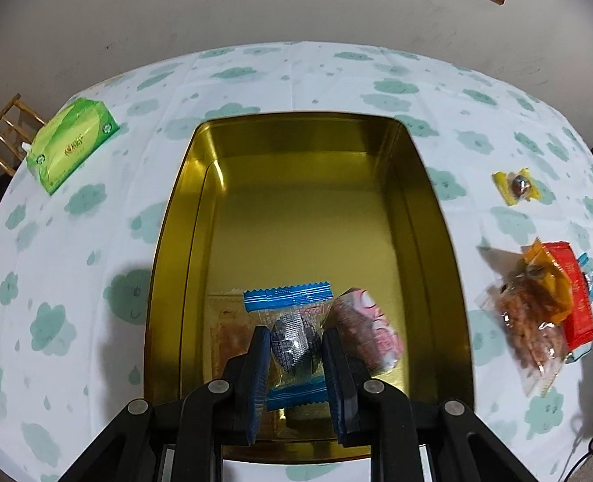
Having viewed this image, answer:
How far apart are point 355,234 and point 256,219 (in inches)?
3.12

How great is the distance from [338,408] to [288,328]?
0.184 ft

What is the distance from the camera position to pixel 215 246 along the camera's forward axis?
0.665 feet

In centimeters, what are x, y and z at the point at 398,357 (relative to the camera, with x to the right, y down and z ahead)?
(5.7, 6.4, 13.2)

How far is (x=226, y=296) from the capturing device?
0.565 feet

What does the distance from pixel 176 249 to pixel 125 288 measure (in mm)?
70

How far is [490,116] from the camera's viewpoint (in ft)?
1.03

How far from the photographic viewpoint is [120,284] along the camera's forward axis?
187 mm

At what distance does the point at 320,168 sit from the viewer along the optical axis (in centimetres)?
23.7

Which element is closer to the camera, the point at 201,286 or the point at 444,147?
the point at 201,286

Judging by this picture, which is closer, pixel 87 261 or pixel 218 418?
pixel 218 418

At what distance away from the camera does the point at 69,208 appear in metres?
0.23

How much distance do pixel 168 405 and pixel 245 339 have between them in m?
0.08

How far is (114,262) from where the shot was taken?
197 millimetres

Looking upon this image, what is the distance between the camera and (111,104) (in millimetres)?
343

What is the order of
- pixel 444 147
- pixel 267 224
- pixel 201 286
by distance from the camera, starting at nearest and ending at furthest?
pixel 201 286, pixel 267 224, pixel 444 147

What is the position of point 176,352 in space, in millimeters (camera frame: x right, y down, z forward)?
(-78, 70, 151)
